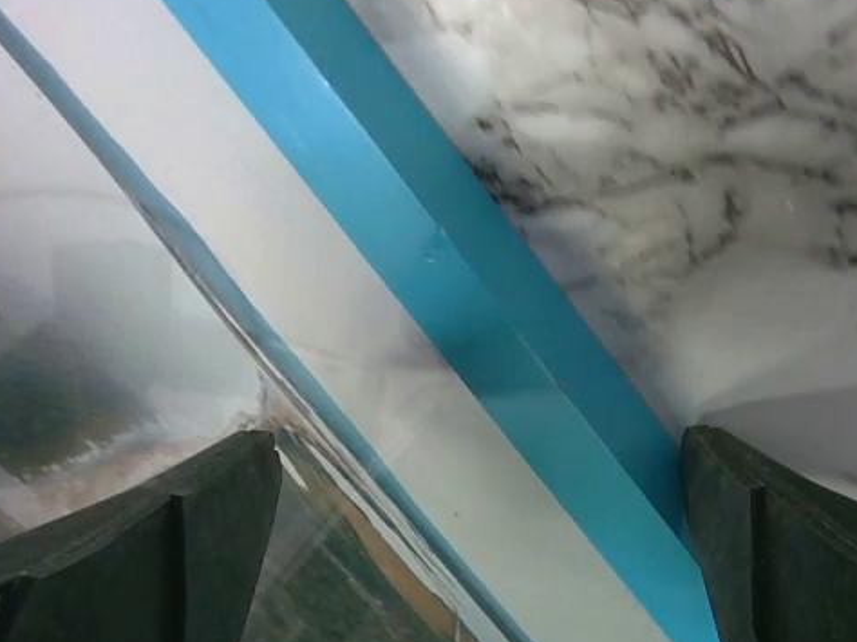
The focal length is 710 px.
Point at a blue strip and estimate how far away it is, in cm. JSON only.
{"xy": [261, 9], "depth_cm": 12.1}
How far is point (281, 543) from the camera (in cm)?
24.3
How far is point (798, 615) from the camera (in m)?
0.092
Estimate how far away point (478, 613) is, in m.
0.210
